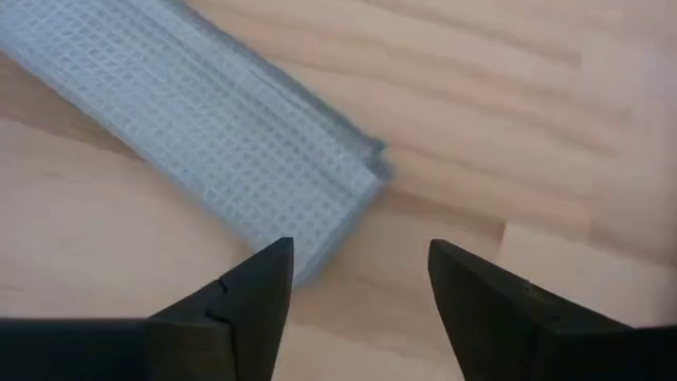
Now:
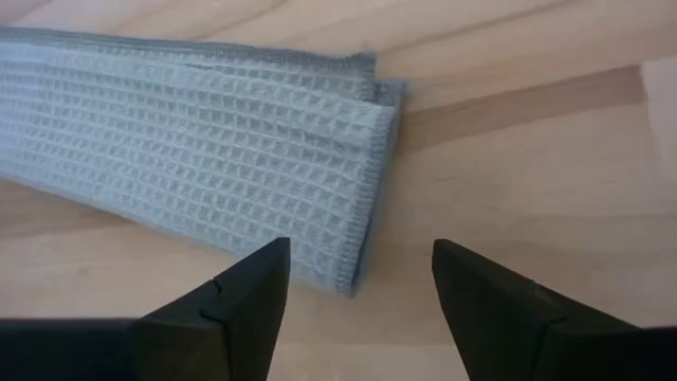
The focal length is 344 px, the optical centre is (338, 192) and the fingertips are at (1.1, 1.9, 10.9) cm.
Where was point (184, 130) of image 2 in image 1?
[228, 117]
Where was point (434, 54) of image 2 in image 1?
[415, 161]
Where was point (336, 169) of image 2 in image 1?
[332, 202]
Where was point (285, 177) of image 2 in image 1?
[294, 189]
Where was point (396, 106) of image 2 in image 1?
[382, 180]
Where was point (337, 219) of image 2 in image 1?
[319, 234]
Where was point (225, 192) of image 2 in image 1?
[244, 177]
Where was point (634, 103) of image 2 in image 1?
[495, 240]
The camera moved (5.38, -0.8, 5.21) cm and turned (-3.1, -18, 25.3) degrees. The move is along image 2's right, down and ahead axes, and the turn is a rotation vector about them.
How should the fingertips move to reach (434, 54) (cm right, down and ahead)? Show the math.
Same point in image 1: (415, 161)
Lens distortion: small
Without the rotation = (415, 161) rotated by (3.1, 18, -25.3) degrees = (510, 78)
Parallax in x = 510 - 434 = 76 px
Pixels from centre = 510 - 338 = 172 px
Depth = (focal length * move right - pixels from centre * move ahead) / parallax = (344 * 5.38 - 172 * 5.21) / 76 = (1850.72 - 896.12) / 76 = 954.6 / 76 = 12.6 cm
Right of the camera = (x - centre x) * depth / focal length = (434 - 338) * 12.6 / 344 = 3.5 cm
Down from the camera = (y - centre y) * depth / focal length = (54 - 192) * 12.6 / 344 = -5.1 cm
From the fingertips = (right, down, depth) - fingertips = (3.5, -5.1, 12.6) - (1.1, 1.9, 10.9) = (2.4, -7.0, 1.7) cm
Is that point where the fingertips would close? no
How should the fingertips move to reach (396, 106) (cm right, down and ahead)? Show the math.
Same point in image 1: (382, 180)
Lens distortion: small
Without the rotation = (382, 180) rotated by (3.1, 18, -25.3) degrees = (482, 115)
Parallax in x = 482 - 396 = 86 px
Pixels from centre = 482 - 338 = 144 px
Depth = (focal length * move right - pixels from centre * move ahead) / parallax = (344 * 5.38 - 144 * 5.21) / 86 = (1850.72 - 750.24) / 86 = 1100.48 / 86 = 12.8 cm
Right of the camera = (x - centre x) * depth / focal length = (396 - 338) * 12.8 / 344 = 2.2 cm
Down from the camera = (y - centre y) * depth / focal length = (106 - 192) * 12.8 / 344 = -3.2 cm
From the fingertips = (right, down, depth) - fingertips = (2.2, -3.2, 12.8) - (1.1, 1.9, 10.9) = (1.1, -5.1, 1.9) cm
Is that point where the fingertips would close? no
